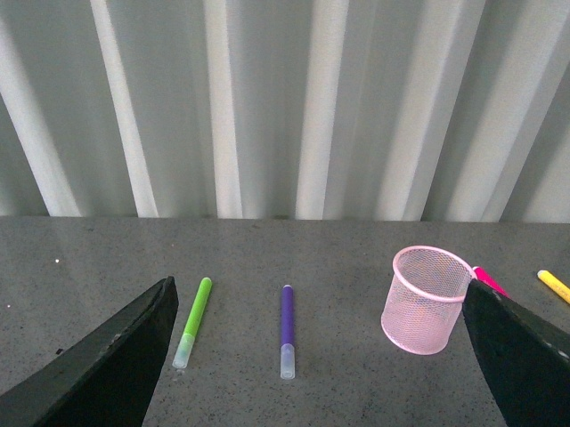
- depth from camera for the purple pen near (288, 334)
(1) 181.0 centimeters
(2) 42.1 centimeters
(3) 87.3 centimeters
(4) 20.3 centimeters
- (2)
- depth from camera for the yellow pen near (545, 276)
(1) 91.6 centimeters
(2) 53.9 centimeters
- (2)
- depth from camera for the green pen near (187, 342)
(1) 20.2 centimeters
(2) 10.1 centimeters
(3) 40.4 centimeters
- (3)
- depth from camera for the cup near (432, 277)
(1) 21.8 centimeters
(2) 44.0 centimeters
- (2)
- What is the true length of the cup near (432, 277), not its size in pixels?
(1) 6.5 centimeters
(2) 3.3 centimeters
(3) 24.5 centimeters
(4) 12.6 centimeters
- (4)
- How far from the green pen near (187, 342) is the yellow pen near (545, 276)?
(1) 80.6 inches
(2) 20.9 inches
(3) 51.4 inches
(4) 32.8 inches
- (2)
